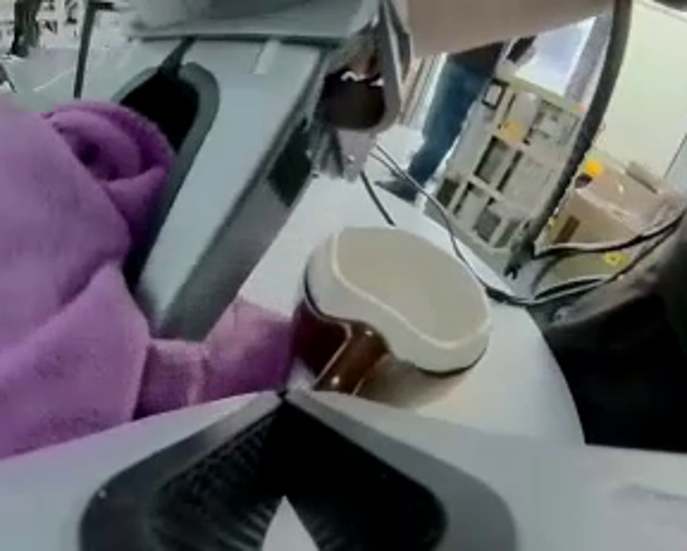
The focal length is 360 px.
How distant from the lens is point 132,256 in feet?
0.315

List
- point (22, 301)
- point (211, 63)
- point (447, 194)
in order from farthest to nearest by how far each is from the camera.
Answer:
point (447, 194) → point (211, 63) → point (22, 301)

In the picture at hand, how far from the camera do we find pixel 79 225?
0.269 ft

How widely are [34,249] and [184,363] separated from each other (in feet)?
0.178

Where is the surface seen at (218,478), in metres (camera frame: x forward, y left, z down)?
(0.062, 0.022, 0.039)

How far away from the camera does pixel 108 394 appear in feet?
0.275

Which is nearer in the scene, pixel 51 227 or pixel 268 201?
pixel 51 227

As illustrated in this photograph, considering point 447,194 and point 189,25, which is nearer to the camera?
point 189,25

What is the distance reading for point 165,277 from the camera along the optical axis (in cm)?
9.7

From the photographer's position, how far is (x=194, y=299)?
101mm

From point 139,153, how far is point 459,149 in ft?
8.119

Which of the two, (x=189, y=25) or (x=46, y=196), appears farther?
(x=189, y=25)

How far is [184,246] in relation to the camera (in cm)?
9.7

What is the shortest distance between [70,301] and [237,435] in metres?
0.057

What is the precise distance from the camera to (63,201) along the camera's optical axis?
0.258ft

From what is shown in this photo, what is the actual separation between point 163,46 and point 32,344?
11.3 cm

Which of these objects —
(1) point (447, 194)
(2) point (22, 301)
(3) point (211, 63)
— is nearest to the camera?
(2) point (22, 301)

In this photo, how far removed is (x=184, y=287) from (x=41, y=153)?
5.7 cm

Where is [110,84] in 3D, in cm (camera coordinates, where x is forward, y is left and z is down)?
(10.9, 8.9, -7.4)

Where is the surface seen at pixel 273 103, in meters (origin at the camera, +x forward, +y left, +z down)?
(0.101, 0.020, -0.052)

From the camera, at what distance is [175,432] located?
2.53 inches

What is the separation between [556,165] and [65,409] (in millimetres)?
2345

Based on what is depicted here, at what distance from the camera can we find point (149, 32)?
10.8 cm
